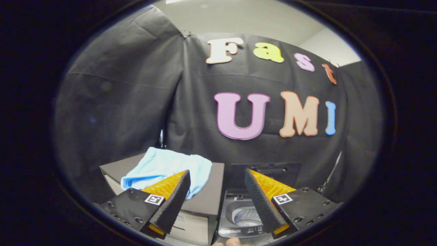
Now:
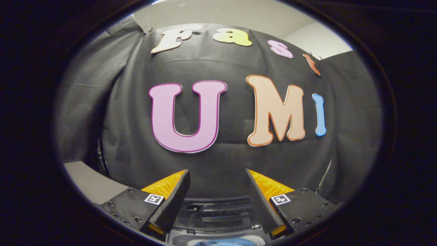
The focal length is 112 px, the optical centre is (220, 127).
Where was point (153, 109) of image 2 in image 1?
[219, 110]
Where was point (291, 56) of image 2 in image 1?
[312, 69]
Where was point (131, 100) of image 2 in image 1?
[196, 101]
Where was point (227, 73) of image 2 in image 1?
[269, 88]
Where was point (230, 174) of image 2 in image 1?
[266, 155]
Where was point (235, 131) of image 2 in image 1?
[272, 126]
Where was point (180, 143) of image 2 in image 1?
[238, 133]
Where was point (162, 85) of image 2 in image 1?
[225, 93]
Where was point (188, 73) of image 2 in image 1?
[243, 86]
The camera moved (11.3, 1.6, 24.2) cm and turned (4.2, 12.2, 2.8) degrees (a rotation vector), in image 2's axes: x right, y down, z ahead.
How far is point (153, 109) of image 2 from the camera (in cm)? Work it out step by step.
Same point in image 1: (219, 110)
Lens distortion: too large to triangulate
Depth by eye ≈ 37.9 cm
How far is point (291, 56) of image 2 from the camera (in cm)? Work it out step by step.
Same point in image 1: (312, 69)
Lens distortion: too large to triangulate
Depth by eye ≈ 47.2 cm
